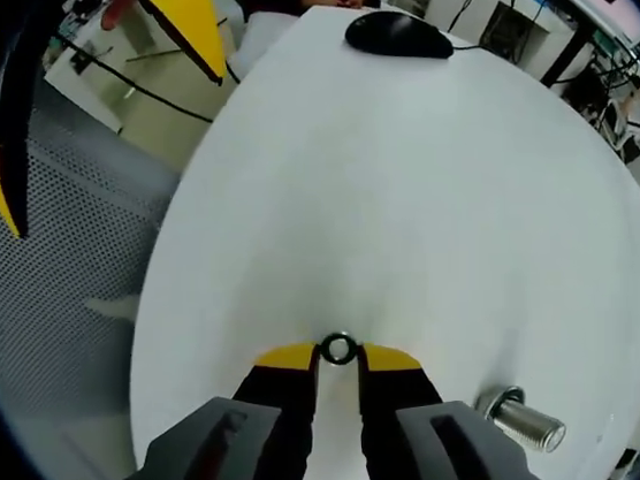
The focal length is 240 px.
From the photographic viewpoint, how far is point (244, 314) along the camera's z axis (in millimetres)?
130

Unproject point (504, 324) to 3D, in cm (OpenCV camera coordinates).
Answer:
(12.1, 5.6, 12.0)

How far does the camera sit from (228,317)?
13.0cm

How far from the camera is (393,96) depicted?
162 millimetres

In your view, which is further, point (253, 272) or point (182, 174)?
point (182, 174)

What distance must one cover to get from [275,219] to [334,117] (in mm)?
84

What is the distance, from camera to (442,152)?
14.9 cm

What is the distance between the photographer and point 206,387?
119 mm

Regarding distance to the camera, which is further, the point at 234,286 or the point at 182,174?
the point at 182,174

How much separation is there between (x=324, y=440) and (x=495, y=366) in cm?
11.9

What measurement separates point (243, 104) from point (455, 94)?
18.1 centimetres

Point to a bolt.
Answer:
[522,416]

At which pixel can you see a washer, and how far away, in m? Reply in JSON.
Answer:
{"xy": [340, 348], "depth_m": 0.122}

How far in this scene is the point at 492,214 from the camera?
0.137 meters

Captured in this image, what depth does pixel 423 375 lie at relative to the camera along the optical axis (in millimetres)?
74

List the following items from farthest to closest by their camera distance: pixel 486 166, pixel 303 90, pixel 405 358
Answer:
pixel 303 90, pixel 486 166, pixel 405 358

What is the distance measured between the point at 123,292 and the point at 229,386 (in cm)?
10.8

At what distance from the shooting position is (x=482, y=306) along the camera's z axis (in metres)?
0.124

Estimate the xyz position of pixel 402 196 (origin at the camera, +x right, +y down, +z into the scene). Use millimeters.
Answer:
(50, -27, 142)
